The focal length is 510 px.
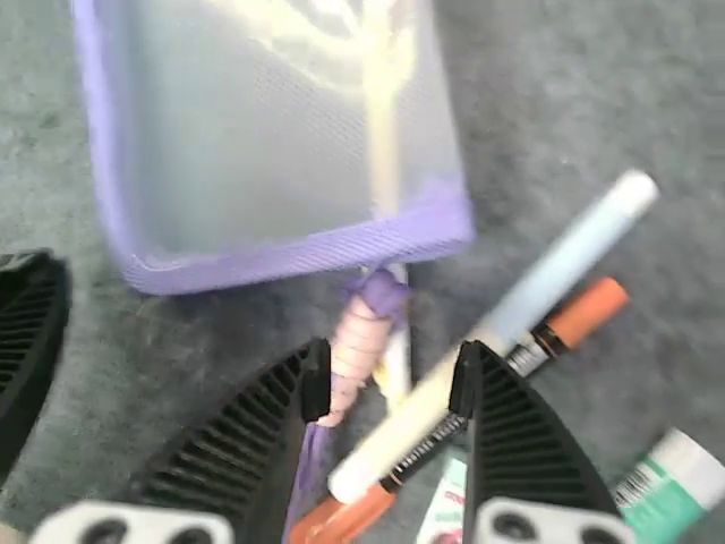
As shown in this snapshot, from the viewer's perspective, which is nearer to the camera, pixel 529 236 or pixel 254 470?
pixel 254 470

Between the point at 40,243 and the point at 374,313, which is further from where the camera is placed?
the point at 40,243

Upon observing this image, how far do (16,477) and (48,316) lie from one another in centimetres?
9.3

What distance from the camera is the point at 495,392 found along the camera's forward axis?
113mm

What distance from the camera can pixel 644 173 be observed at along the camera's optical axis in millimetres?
173

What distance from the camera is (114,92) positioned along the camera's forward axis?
0.200 m

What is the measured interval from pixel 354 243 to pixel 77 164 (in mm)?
126

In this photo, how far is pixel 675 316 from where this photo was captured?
170mm

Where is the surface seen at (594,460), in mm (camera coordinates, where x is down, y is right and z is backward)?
(63, 74, -173)

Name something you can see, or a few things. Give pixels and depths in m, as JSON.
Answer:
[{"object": "green-and-white glue stick", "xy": [668, 482], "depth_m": 0.158}, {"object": "white pen", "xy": [544, 285], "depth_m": 0.166}]

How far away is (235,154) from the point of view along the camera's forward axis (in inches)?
7.59

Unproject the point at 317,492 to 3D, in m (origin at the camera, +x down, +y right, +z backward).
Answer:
(0.079, -0.020, -0.184)

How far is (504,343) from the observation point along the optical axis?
168 mm

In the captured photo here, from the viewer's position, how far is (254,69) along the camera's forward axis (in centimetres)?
19.4

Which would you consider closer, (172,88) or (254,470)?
(254,470)

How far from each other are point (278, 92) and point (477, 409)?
0.463ft

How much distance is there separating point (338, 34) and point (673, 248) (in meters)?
0.140

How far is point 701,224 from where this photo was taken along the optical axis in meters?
0.170
